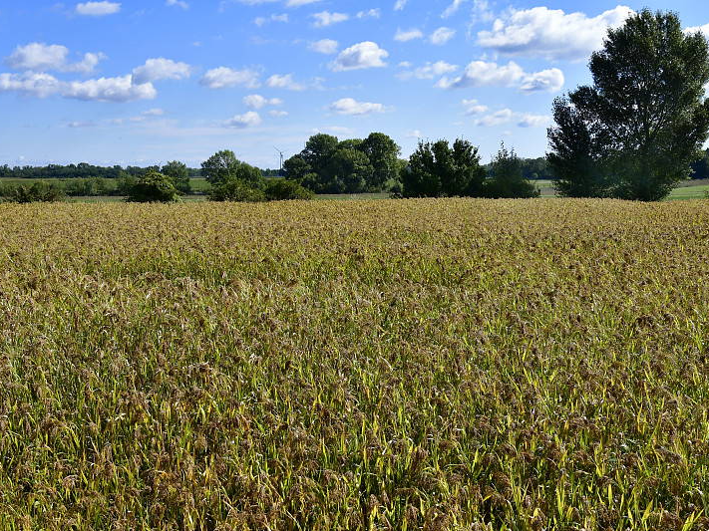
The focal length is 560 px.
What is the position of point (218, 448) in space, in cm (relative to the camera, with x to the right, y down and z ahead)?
(-65, 88, 268)

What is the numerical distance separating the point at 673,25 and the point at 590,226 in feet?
138

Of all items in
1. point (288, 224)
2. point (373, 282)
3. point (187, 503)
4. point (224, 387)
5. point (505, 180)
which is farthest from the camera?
point (505, 180)

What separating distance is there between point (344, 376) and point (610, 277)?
13.9 ft

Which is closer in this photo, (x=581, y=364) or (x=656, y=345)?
(x=581, y=364)

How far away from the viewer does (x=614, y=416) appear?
2914 millimetres

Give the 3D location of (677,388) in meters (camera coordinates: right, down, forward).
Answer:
(2.03, 0.77, 3.52)

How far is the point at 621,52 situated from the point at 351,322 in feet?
158

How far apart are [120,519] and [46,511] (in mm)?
321

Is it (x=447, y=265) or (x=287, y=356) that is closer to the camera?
(x=287, y=356)

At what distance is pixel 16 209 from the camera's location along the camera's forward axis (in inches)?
633

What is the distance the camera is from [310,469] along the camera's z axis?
2.57 m

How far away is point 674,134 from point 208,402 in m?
48.4

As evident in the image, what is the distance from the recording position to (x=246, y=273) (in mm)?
7215

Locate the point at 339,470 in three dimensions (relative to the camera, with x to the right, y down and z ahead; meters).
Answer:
(-0.07, 0.95, 2.60)

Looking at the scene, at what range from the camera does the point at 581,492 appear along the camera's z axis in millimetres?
2421

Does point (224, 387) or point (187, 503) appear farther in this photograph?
point (224, 387)

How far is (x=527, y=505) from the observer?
2137mm

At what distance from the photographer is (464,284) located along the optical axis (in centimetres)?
646

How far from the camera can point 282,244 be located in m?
8.60

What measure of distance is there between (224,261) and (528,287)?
4.05 m

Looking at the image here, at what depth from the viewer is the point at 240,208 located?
16.7m

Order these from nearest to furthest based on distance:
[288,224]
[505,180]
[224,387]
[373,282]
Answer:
[224,387] < [373,282] < [288,224] < [505,180]
